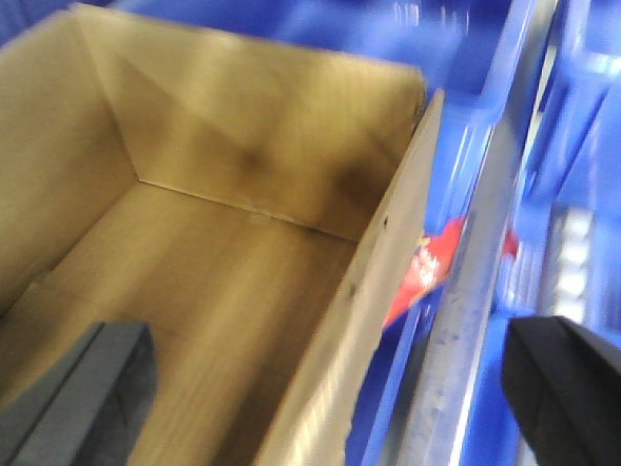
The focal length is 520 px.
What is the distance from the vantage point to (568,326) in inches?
3.98

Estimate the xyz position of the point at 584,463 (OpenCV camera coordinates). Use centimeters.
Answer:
(4.1, 3.5, 8.0)

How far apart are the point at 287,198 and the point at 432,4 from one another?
0.498 meters

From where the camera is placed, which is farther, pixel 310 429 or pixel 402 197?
pixel 402 197

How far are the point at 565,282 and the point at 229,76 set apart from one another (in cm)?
32.5

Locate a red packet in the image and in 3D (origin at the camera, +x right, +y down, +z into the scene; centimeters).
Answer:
[438,269], at (11.6, 3.3, 47.2)

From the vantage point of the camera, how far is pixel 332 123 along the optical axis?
0.411 metres

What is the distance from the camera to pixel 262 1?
0.746 metres

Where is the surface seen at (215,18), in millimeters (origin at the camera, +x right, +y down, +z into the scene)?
(-117, -264, 634)

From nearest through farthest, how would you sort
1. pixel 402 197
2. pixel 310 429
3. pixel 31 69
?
pixel 310 429 < pixel 402 197 < pixel 31 69

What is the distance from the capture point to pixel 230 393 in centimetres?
39.5

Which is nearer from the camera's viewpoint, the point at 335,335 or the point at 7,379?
the point at 335,335

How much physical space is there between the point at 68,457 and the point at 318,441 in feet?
0.493

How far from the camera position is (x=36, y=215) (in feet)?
1.480

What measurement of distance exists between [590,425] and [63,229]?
1.567ft

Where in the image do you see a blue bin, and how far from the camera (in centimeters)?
(446, 133), 40.3 centimeters

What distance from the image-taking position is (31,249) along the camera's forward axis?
1.486 feet

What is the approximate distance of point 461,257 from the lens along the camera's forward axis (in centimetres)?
47.6

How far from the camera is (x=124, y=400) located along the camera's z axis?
0.096 meters
